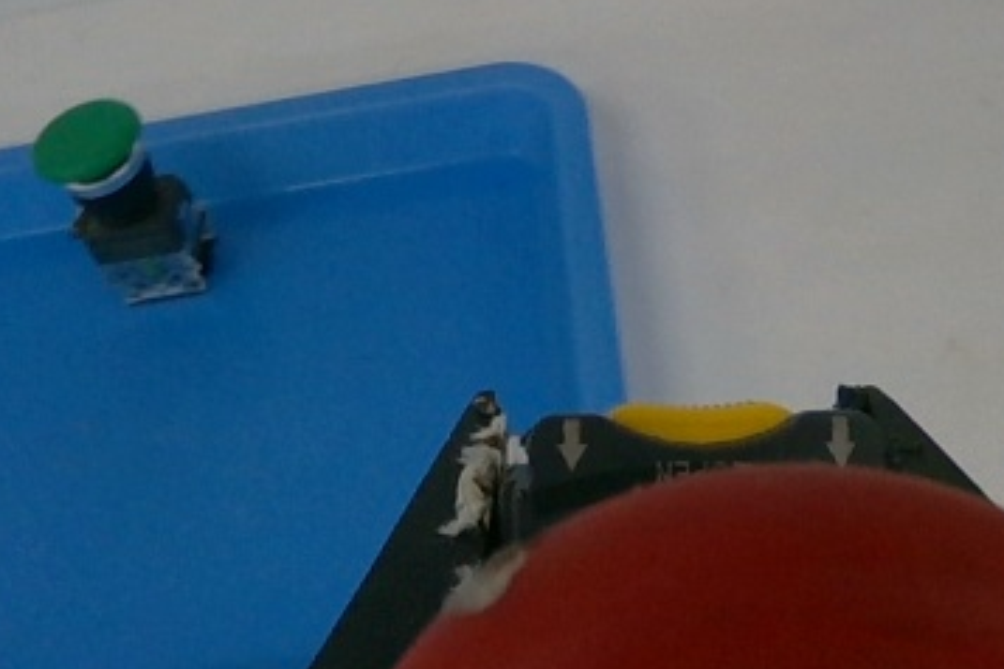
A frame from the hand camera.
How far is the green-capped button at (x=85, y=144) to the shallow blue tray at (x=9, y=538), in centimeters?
Around 12.9 cm, point to point.
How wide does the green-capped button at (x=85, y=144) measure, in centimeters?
About 3.4 cm across.
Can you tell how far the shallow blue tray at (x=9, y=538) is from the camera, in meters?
0.363 m or so.
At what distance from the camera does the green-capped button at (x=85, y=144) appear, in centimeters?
It's about 37.5 cm away.
